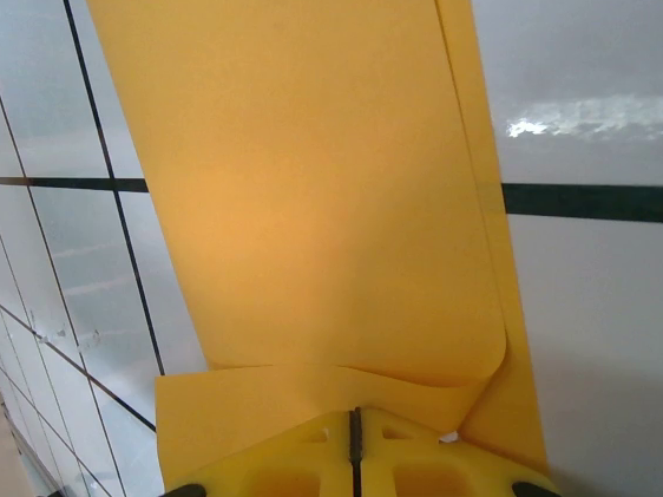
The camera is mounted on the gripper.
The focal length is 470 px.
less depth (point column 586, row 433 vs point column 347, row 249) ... point column 586, row 433
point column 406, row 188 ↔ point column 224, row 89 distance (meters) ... 0.05
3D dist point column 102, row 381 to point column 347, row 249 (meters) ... 0.19
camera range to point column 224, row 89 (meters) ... 0.09
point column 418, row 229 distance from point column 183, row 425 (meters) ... 0.10
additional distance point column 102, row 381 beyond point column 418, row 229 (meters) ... 0.16
